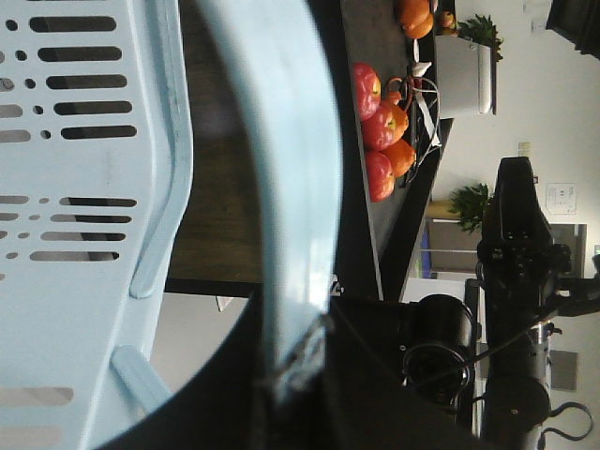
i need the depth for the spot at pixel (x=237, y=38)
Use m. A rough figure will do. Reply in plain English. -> Looks like 0.06m.
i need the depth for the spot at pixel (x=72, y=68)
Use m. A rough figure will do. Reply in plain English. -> Looks like 0.25m.
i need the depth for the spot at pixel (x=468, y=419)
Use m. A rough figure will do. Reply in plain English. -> Looks like 0.41m.
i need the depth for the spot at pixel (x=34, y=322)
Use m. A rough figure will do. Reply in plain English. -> Looks like 0.23m.
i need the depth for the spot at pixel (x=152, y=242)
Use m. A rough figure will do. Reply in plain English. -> Looks like 0.27m.
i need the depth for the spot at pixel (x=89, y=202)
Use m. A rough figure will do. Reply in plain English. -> Looks like 0.27m.
